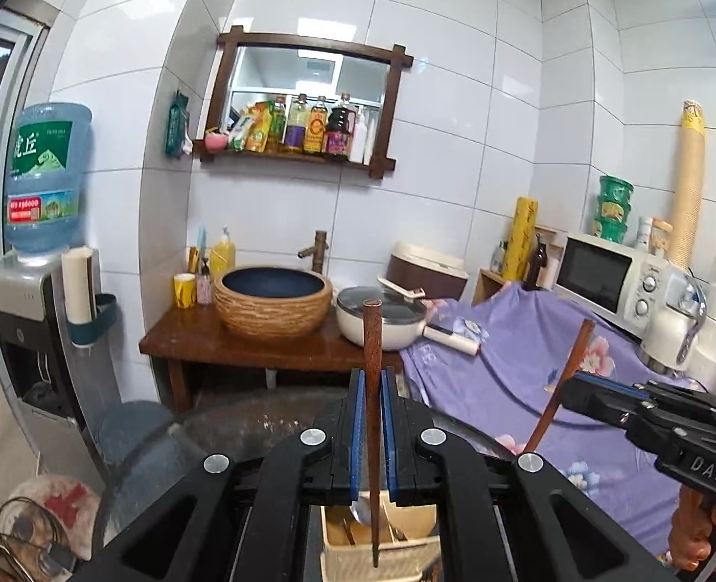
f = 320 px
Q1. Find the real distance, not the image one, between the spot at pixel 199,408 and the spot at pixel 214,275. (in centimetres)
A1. 59.0

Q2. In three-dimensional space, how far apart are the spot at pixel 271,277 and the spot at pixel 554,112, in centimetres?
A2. 145.0

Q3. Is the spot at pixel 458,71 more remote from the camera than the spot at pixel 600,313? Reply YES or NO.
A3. YES.

